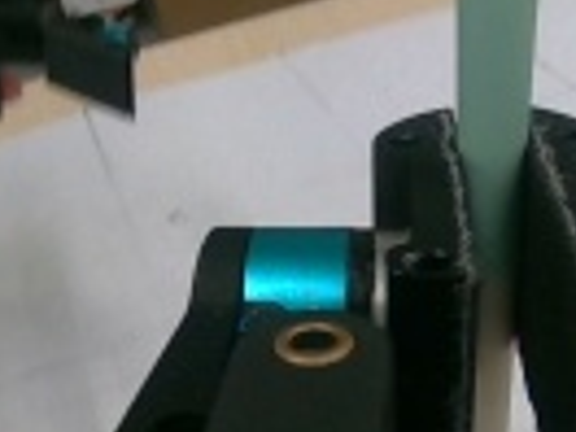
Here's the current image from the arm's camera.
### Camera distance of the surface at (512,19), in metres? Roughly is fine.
0.09 m

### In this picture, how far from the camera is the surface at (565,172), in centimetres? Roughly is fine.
9 cm

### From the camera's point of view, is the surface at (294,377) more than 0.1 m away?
no

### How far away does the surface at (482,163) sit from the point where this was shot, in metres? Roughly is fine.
0.09 m

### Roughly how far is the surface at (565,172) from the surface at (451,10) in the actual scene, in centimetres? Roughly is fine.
55 cm

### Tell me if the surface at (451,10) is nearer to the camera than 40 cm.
no

